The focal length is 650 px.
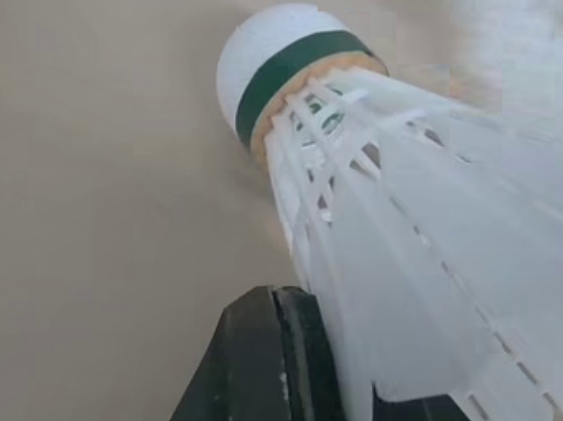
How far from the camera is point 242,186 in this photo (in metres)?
0.12

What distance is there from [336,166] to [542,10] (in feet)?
0.25

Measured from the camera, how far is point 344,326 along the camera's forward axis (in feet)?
0.24

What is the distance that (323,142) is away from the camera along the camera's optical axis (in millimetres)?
101

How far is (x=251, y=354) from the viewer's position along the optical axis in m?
0.07

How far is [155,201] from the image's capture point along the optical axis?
0.11 m

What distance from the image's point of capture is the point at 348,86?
106mm

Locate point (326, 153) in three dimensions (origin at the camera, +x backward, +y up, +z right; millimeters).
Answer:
(-100, 9, 7)

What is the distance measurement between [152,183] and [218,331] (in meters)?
0.04

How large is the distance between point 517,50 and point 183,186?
7.8cm

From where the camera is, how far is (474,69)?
137 mm

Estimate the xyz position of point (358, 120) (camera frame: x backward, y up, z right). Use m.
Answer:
(-0.101, 0.014, 0.011)

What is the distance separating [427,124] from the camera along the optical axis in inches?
3.84

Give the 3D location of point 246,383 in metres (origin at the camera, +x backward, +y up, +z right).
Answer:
(-0.065, -0.018, -0.004)

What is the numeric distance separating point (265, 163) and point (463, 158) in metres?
0.04

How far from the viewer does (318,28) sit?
112mm
